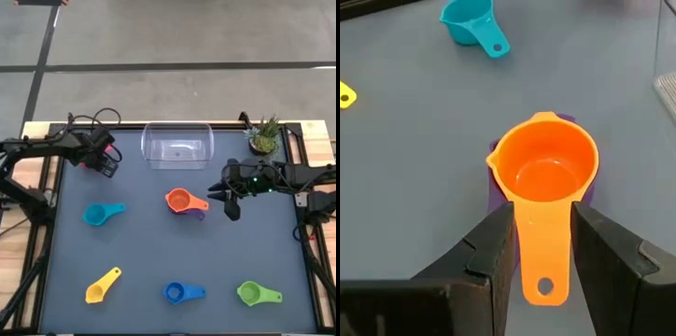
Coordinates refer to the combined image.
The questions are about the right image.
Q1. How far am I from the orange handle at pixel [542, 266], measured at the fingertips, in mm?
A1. 86 mm

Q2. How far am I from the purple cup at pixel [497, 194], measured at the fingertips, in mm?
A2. 116 mm

